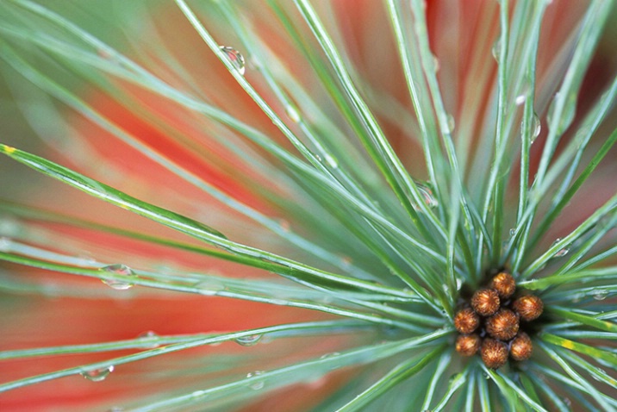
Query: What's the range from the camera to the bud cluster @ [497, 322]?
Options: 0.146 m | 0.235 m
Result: 0.146 m
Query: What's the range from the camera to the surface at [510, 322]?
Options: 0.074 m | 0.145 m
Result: 0.145 m
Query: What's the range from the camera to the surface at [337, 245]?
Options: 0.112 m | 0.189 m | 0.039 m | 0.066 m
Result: 0.189 m
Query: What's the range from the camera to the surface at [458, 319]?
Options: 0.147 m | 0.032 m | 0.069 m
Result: 0.147 m
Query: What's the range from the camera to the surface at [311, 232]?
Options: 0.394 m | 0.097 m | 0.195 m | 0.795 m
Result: 0.195 m
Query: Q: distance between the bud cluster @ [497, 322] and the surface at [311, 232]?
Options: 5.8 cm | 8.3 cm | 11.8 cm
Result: 5.8 cm
